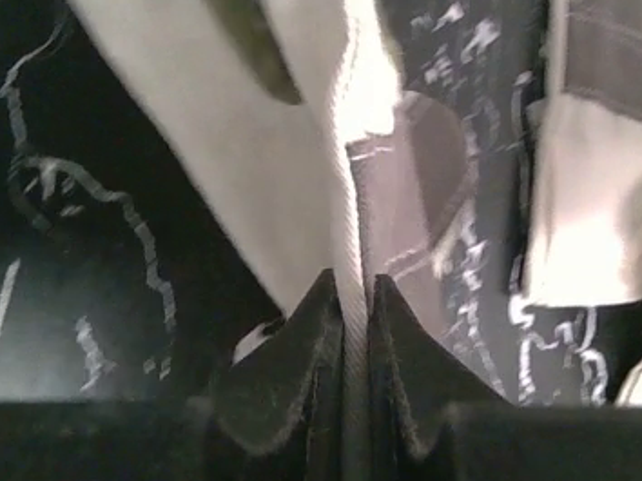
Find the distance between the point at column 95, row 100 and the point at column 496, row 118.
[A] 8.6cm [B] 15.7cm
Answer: [B] 15.7cm
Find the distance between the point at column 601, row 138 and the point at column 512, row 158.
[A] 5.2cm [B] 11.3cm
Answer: [A] 5.2cm
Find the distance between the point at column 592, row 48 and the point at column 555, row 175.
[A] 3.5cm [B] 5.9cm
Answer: [B] 5.9cm
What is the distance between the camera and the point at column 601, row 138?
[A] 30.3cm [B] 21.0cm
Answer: [A] 30.3cm
